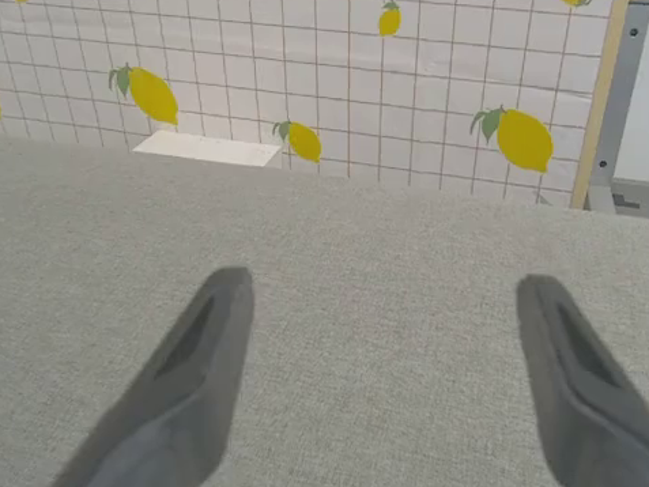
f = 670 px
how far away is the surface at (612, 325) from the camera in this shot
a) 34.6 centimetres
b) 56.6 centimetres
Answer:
a) 34.6 centimetres
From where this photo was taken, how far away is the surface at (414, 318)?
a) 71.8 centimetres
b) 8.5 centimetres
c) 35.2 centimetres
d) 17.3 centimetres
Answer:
c) 35.2 centimetres
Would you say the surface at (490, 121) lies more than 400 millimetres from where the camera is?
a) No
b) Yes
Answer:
b) Yes
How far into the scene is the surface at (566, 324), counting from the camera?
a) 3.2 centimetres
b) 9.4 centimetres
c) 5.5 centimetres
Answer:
b) 9.4 centimetres
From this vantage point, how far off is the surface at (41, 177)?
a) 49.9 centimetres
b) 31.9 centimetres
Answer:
a) 49.9 centimetres
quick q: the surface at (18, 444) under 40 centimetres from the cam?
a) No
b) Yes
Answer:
b) Yes
